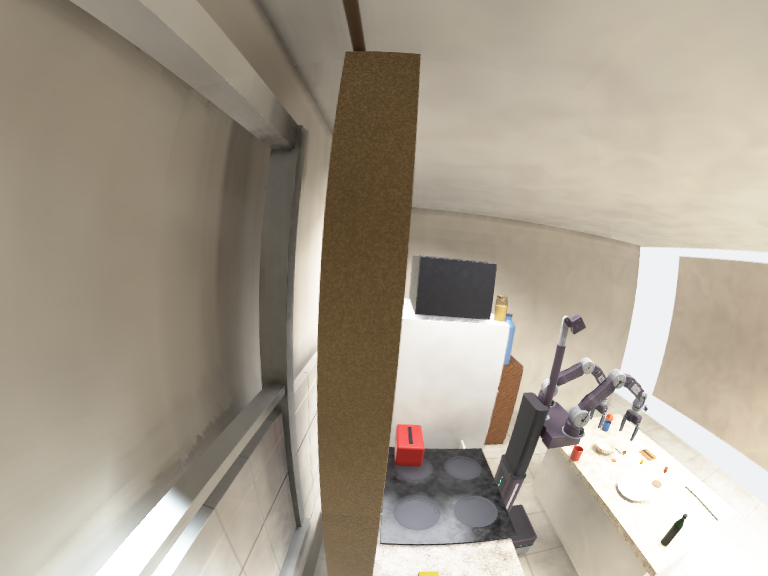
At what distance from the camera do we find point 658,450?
1386 millimetres

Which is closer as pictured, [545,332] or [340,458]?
[340,458]

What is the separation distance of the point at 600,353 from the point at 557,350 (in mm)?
3301

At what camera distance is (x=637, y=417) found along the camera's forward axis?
1085mm

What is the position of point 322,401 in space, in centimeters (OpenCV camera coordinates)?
(-10.4, 19.1, 45.8)

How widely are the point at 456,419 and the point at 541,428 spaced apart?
71.5 centimetres

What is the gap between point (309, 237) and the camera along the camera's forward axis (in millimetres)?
1158

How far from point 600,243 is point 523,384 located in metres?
2.33

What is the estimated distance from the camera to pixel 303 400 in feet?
2.81

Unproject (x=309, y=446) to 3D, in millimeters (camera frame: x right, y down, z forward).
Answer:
(-273, 580, 935)

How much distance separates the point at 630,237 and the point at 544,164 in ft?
9.43

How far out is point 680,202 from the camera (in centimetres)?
114.9

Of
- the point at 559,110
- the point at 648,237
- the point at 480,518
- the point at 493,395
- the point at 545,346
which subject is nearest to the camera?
the point at 559,110

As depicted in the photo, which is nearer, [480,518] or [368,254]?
[368,254]

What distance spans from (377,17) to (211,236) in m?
0.63

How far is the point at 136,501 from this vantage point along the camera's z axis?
23.5cm

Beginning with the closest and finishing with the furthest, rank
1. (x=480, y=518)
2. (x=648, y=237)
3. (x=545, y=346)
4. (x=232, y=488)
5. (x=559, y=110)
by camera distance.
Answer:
(x=232, y=488) < (x=559, y=110) < (x=480, y=518) < (x=648, y=237) < (x=545, y=346)

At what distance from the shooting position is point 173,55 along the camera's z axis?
7.71 inches

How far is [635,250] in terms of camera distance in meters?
3.34

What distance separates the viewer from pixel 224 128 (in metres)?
0.45

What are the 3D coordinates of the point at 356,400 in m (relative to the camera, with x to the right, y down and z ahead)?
(-0.045, 0.186, 0.456)

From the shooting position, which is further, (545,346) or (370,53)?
(545,346)

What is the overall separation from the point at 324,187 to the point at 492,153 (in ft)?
2.87
